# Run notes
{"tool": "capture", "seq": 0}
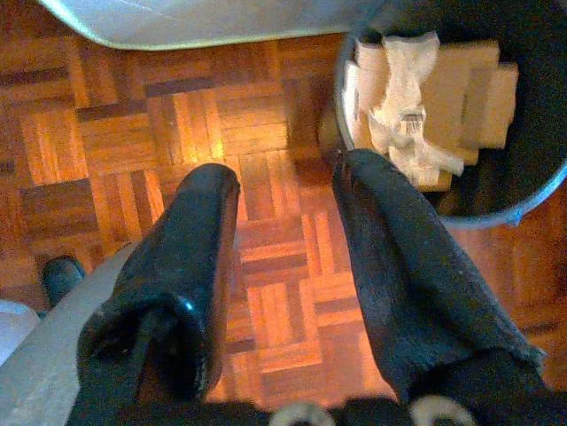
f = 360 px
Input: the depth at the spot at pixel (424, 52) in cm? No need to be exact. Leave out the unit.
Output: 48
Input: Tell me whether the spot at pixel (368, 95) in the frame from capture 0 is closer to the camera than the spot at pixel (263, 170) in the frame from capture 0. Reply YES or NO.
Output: YES.
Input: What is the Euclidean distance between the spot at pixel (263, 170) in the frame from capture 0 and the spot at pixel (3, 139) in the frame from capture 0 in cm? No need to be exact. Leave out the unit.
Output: 47
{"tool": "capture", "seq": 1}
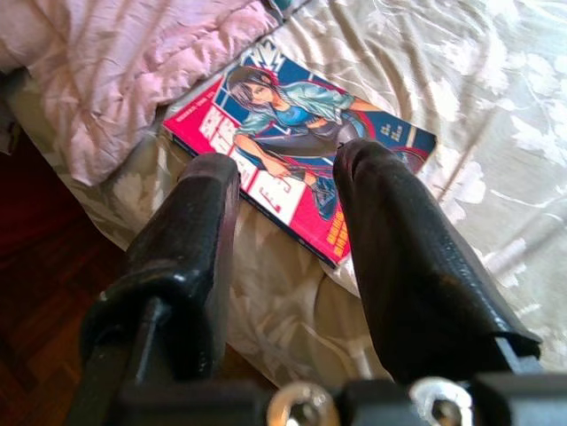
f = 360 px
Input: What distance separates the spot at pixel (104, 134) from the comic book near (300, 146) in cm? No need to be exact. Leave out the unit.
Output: 18
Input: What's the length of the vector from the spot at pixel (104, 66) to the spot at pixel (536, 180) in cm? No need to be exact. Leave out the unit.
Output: 42
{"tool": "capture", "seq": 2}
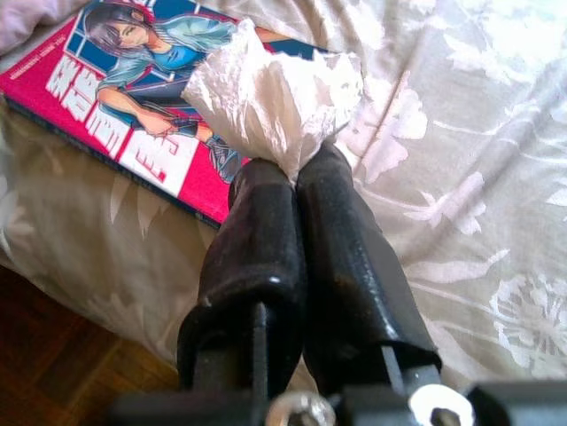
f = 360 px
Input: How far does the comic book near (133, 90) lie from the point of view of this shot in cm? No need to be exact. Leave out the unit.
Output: 24
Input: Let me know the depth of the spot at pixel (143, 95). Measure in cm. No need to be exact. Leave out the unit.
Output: 24
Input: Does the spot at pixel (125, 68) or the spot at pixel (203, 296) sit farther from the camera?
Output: spot at pixel (125, 68)
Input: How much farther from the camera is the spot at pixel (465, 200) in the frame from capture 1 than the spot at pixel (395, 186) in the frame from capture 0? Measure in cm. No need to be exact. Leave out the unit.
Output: 24
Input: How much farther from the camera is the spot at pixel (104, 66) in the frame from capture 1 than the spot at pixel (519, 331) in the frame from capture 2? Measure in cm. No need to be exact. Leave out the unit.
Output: 15
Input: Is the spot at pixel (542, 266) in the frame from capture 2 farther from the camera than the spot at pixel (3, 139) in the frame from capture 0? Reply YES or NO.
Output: NO.
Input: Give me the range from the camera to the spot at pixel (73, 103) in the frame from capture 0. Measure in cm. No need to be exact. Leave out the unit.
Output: 63
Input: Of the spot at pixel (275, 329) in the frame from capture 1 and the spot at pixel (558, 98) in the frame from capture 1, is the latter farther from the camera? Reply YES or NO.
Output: YES.
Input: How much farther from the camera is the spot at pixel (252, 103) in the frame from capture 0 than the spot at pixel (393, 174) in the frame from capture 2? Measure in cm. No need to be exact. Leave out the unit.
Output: 42
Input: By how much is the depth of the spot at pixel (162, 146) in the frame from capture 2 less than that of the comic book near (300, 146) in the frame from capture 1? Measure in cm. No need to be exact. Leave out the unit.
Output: 10
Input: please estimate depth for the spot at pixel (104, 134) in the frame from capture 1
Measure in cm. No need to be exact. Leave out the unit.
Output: 33
